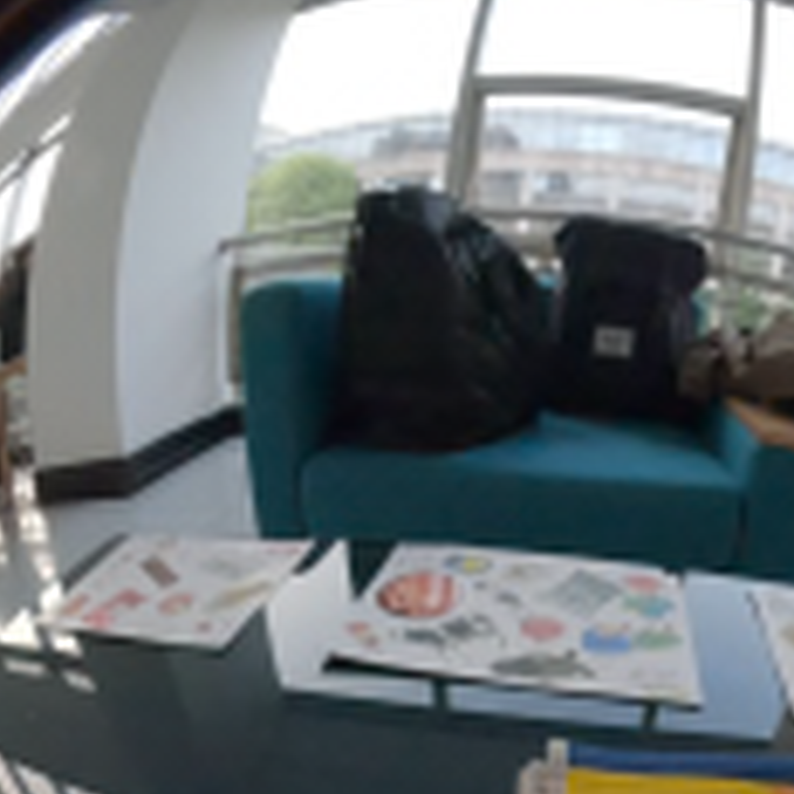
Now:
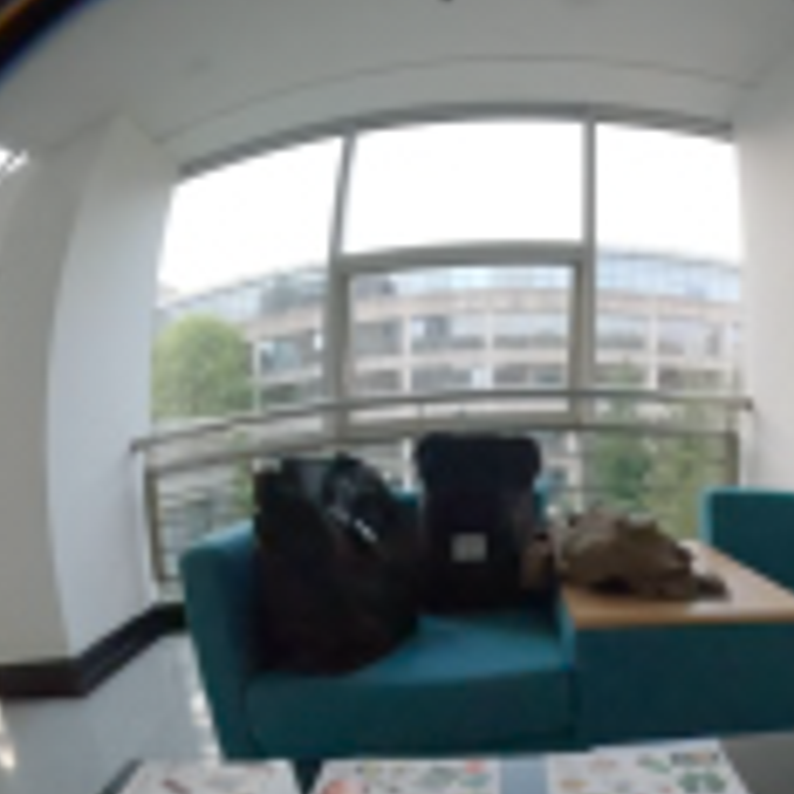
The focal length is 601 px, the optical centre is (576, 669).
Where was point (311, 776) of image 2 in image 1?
[373, 566]
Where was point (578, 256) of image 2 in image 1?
[740, 110]
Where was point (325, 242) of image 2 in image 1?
[456, 73]
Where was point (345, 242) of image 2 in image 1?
[482, 66]
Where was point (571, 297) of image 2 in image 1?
[727, 147]
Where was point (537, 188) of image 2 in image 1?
[702, 45]
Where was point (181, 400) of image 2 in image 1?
[281, 204]
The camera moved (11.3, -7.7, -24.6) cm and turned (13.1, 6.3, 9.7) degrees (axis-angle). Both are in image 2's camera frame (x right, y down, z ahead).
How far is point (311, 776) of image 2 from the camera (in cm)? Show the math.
Match in image 1: (373, 566)
Lens distortion: too large to triangulate
Depth ≈ 63.8 cm
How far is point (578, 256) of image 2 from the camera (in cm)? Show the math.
Match in image 1: (740, 110)
Lens distortion: too large to triangulate
Depth ≈ 254.4 cm
